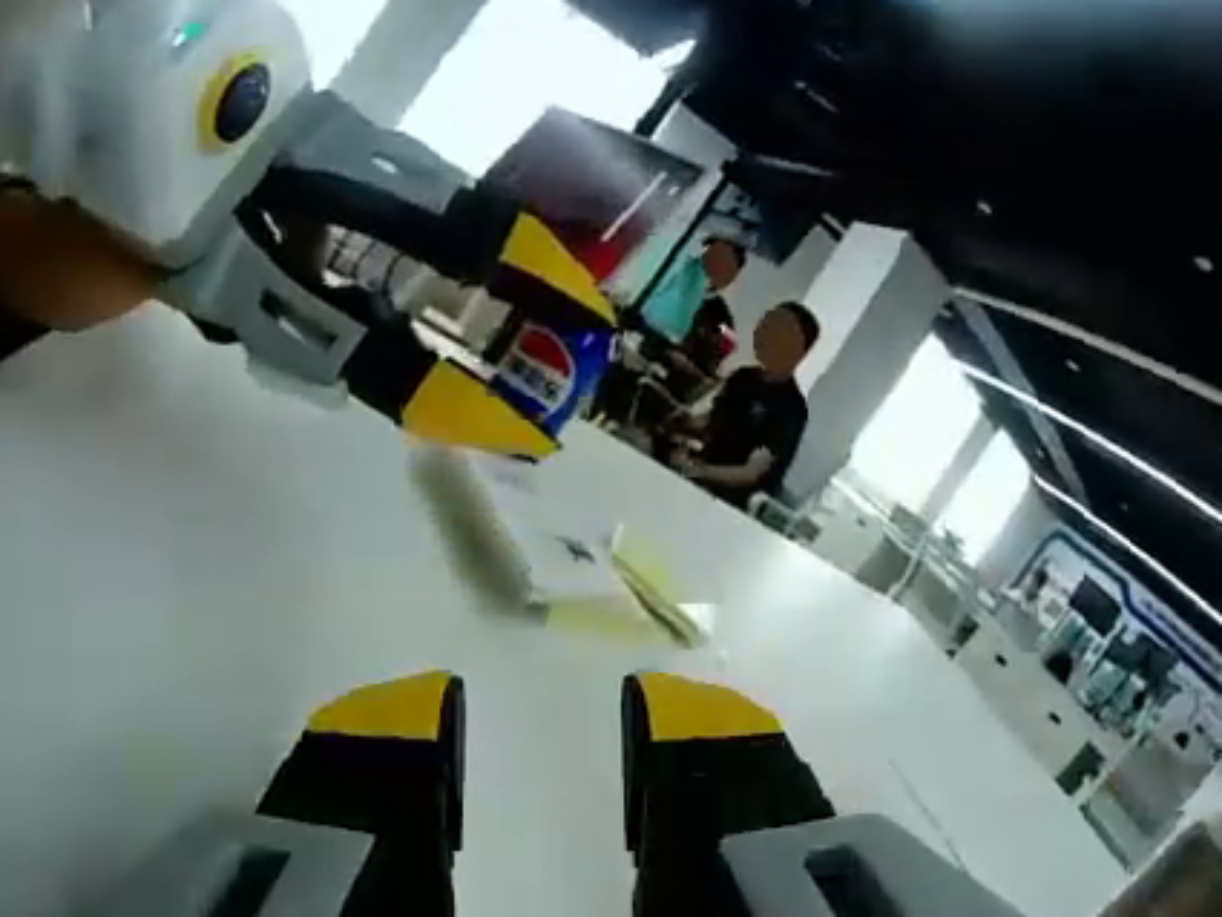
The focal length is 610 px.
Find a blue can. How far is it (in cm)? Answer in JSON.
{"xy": [547, 375], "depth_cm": 40.4}
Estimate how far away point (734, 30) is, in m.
0.70
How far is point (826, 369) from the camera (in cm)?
380.5
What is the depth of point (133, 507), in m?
0.17
